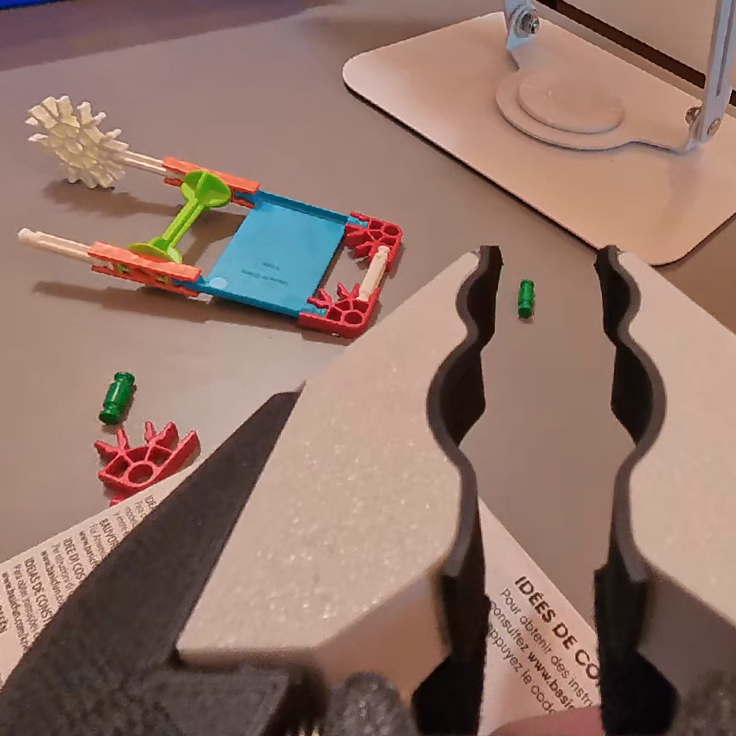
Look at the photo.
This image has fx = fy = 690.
Query: Out of the document stand at pixel (564, 121) and the partly built model at pixel (270, 255), which is closer in? Tell me briefly.
Result: The partly built model is closer to the camera.
Query: Give me the difference in range between the small green peg at pixel (526, 298) and the spot at pixel (316, 729), the first being farther. Tell me briefly.
Result: The small green peg at pixel (526, 298) is farther by 205 mm.
Query: How far into the scene is the spot at pixel (599, 130), counting from the camera? Tell me briefly.
Result: Maybe 348 mm.
Query: how much further is the spot at pixel (40, 165) than the red connector at pixel (144, 460) from the cam
Tell me briefly.
Result: Estimated 104 mm.
Query: Tell me the distance from the viewpoint to the spot at pixel (240, 155). Tell me briefly.
Result: 347 mm or so.
Query: Which of the spot at pixel (378, 202) and the spot at pixel (104, 514) is at the front, depth-wise? Tell me briefly.
Result: The closer one is the spot at pixel (104, 514).
